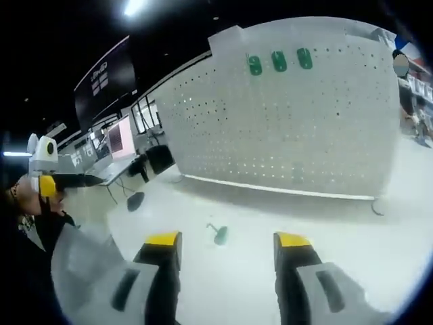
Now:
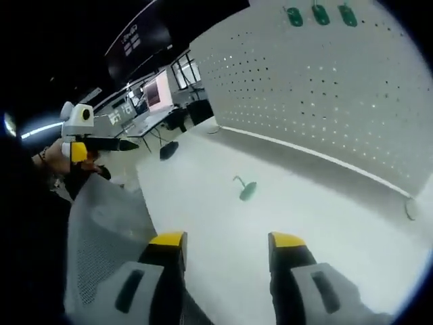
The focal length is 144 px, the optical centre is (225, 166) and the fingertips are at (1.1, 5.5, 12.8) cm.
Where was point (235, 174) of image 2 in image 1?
[207, 221]
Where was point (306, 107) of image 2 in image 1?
[264, 150]
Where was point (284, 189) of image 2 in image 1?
[254, 228]
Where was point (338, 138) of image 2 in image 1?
[297, 173]
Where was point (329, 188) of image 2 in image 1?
[296, 218]
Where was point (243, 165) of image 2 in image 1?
[212, 212]
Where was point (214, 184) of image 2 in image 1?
[187, 233]
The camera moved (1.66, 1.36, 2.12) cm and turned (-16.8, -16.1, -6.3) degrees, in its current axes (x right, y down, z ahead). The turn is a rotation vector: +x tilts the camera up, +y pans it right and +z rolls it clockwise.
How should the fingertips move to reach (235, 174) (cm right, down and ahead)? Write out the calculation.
Match in image 1: (207, 221)
Lens distortion: small
Without the rotation = (207, 221) rotated by (16.8, 16.1, 6.3) degrees = (244, 176)
Parallax in x = 244 - 235 = 9 px, too small to triangulate
Depth by eye ≈ 33.4 cm
Right of the camera = (x - centre x) × depth / focal length = (235 - 225) × 33.4 / 144 = 2.3 cm
Down from the camera = (y - centre y) × depth / focal length = (174 - 166) × 33.4 / 144 = 1.9 cm
Offset = (right, down, depth) - fingertips = (2.3, 1.9, 33.4) - (1.1, 5.5, 12.8) = (1.2, -3.6, 20.6) cm
Between the fingers? no
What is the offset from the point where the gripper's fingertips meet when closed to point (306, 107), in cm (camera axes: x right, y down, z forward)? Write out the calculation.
Match in image 1: (264, 150)
Lens distortion: too large to triangulate
Depth by eye ≈ 24.7 cm
Right of the camera ≈ 16.8 cm
Down from the camera ≈ -12.3 cm
Offset = (right, down, depth) - fingertips = (16.8, -12.3, 24.7) - (1.1, 5.5, 12.8) = (15.7, -17.8, 11.9) cm
Between the fingers? no
